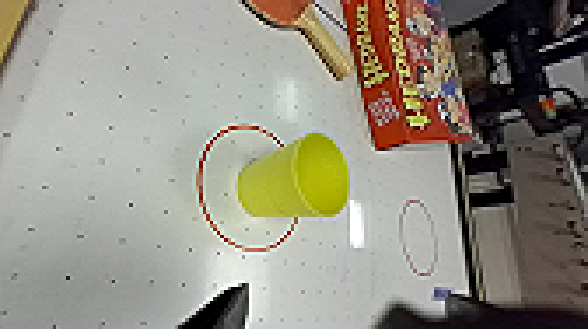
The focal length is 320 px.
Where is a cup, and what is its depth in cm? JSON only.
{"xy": [292, 176], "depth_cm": 24.2}
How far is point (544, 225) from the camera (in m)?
1.650
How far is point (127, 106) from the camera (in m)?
0.245
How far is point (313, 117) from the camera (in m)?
0.407
